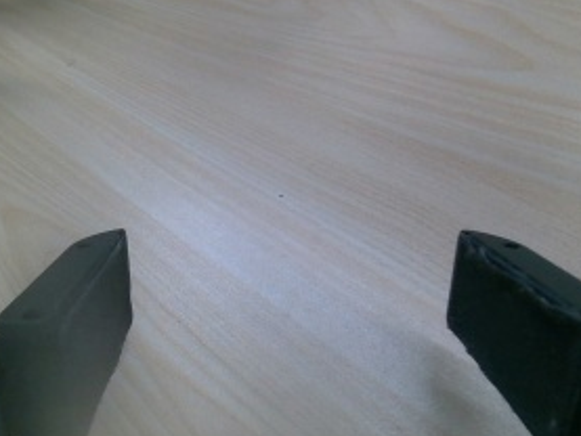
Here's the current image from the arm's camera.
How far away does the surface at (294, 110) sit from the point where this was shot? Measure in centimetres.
19.1cm

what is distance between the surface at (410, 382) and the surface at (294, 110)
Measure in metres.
0.115m

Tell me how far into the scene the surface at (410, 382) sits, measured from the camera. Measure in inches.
5.0in

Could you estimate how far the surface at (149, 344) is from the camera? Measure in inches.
5.7in

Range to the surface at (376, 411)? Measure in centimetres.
12.4cm

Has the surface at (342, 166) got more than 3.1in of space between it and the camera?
yes

